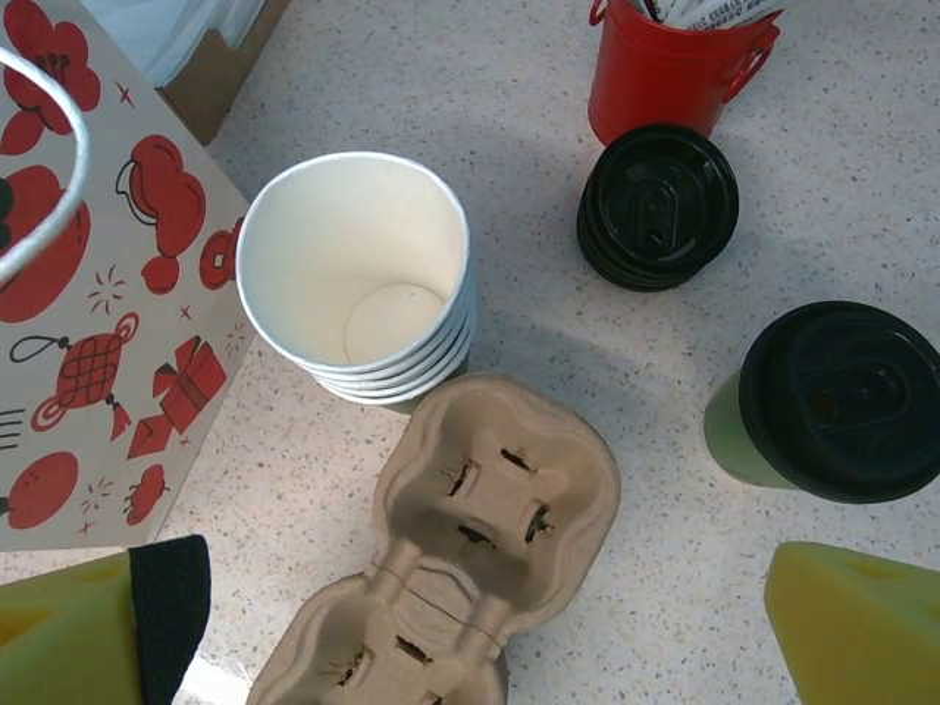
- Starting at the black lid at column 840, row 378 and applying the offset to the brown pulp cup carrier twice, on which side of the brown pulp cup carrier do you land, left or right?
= left
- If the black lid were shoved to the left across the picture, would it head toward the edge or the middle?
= the middle
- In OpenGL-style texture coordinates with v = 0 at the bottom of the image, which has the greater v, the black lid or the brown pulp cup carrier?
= the black lid
